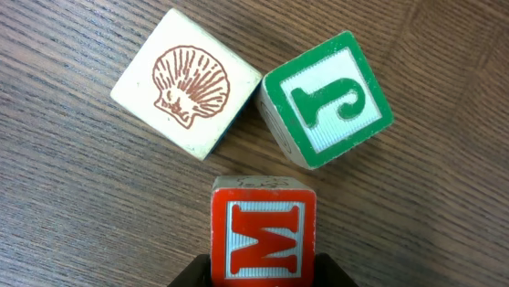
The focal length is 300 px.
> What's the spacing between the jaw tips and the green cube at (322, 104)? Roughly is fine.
5 cm
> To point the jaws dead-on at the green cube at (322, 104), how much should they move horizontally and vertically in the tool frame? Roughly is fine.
right 2 cm / up 5 cm
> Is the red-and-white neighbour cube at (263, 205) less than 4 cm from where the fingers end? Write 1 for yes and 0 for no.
1
